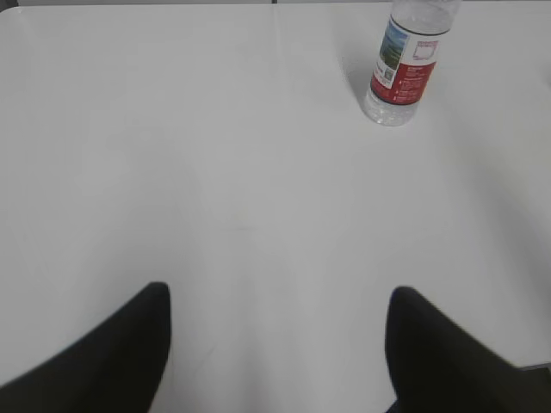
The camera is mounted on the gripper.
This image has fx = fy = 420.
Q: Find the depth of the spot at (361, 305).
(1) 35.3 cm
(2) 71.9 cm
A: (1)
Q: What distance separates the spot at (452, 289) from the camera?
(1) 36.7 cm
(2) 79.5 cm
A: (1)
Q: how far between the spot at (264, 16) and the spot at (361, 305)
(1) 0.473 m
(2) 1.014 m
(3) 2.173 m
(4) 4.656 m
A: (1)
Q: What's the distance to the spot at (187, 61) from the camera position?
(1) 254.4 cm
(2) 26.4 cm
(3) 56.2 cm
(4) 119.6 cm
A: (3)
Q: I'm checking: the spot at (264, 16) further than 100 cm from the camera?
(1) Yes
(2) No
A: (2)
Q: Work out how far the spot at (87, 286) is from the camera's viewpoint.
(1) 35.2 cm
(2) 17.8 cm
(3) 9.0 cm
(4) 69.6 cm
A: (1)
